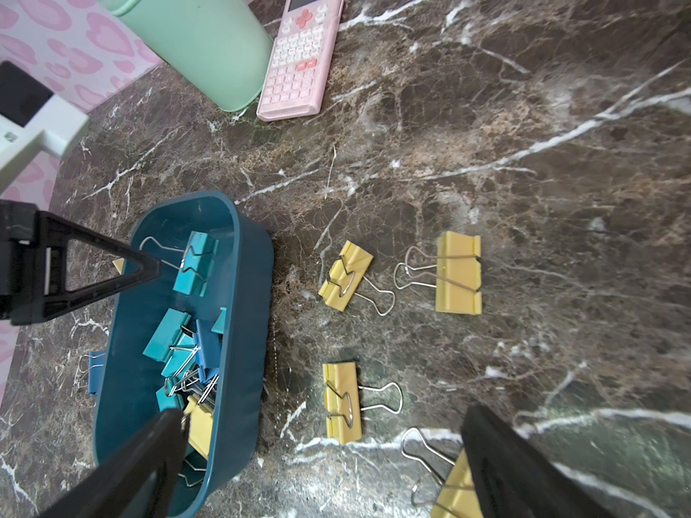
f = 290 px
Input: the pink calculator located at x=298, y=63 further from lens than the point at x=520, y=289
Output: Yes.
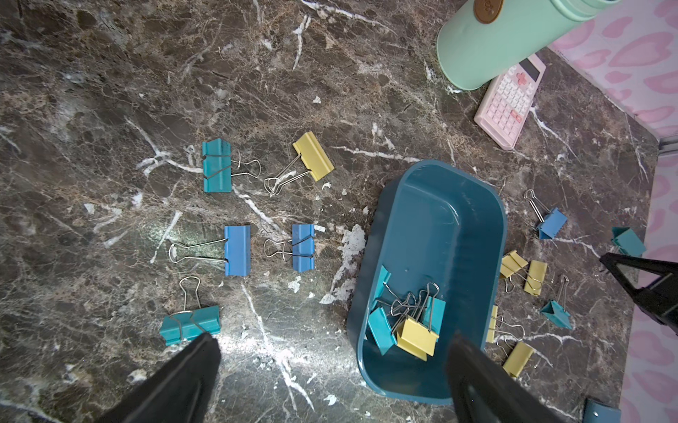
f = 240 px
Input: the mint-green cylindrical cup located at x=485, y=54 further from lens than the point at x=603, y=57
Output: No.
